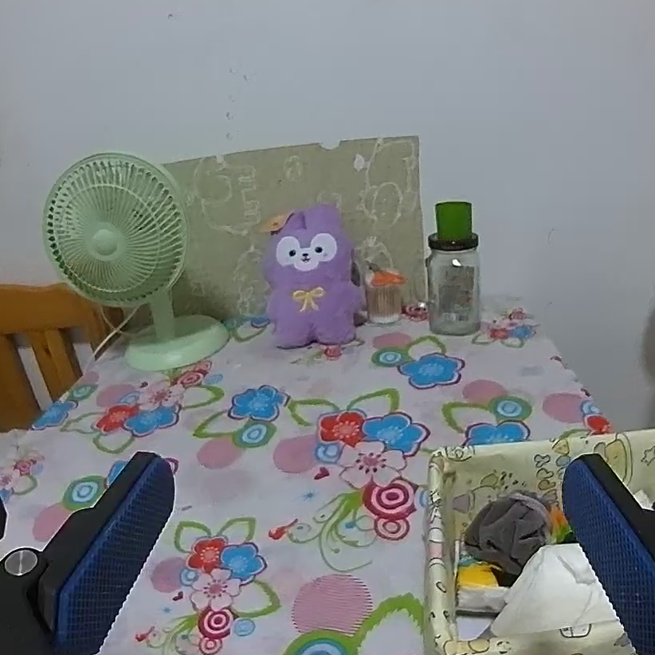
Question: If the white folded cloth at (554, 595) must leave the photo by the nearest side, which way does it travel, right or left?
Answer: right

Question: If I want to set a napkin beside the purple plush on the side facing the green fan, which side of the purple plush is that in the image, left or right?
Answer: left

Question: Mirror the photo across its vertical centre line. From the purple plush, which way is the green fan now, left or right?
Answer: right

